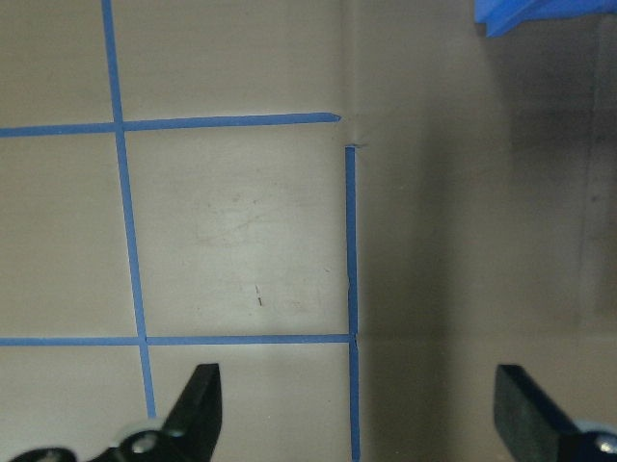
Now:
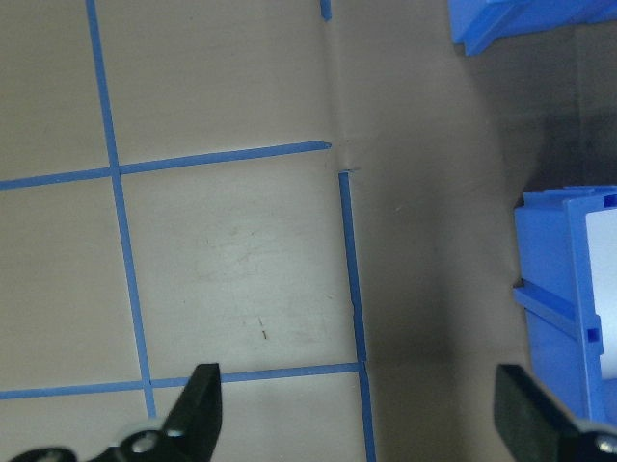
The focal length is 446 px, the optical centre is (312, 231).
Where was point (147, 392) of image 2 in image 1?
[143, 348]
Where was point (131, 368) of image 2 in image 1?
[128, 324]
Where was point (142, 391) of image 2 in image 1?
[137, 347]
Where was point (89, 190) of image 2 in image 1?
[91, 144]
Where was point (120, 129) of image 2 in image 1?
[125, 84]
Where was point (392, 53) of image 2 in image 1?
[412, 27]
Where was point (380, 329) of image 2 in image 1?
[374, 304]
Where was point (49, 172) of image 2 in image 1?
[51, 123]
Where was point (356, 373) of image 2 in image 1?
[346, 344]
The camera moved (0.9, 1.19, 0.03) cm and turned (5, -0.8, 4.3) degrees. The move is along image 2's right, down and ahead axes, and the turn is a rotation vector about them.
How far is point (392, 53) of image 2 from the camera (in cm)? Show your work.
Same point in image 1: (412, 27)
Lens distortion: small
Corrected for the turn = (412, 27) rotated by (-5, 0.8, -4.3) degrees = (401, 65)
Shift in y = 65 - 53 = 12 px
Pixels from centre = 65 - 231 = -166 px
Depth = (focal length * move down - pixels from centre * move ahead) / shift = (446 * 1.19 - (-166) * 0.03) / 12 = (530.74 - (-4.98)) / 12 = 535.72 / 12 = 44.6 cm
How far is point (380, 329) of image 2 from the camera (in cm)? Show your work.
Same point in image 1: (374, 304)
Lens distortion: small
Corrected for the turn = (374, 304) rotated by (-5, 0.8, -4.3) degrees = (388, 340)
Shift in y = 340 - 329 = 11 px
Pixels from centre = 340 - 231 = 109 px
Depth = (focal length * move down - pixels from centre * move ahead) / shift = (446 * 1.19 - 109 * 0.03) / 11 = (530.74 - 3.27) / 11 = 527.47 / 11 = 48.0 cm
